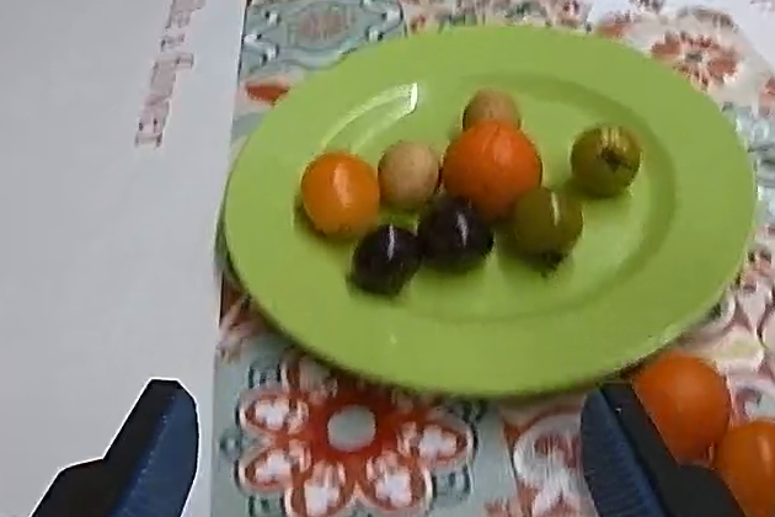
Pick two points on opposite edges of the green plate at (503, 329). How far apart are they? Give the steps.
Real size ≈ 21.1 cm
Edge pixels: (223, 211), (755, 211)
Size in the image = 755 - 223 = 532 px
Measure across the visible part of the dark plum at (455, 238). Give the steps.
Real size ≈ 2.8 cm
Edge pixels: (426, 209), (480, 263)
Size in the image = √((480 - 426)² + (263 - 209)²) = 76 px
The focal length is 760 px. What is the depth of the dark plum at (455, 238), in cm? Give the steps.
Depth = focal length × real size / size in the image = 760 × 2.8 / 76 = 28.0 cm
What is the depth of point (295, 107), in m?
0.35
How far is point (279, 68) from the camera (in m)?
0.42
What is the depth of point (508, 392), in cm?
22.6
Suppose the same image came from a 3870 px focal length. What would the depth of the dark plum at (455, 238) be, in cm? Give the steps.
Depth = focal length × real size / size in the image = 3870 × 2.8 / 76 = 142.6 cm
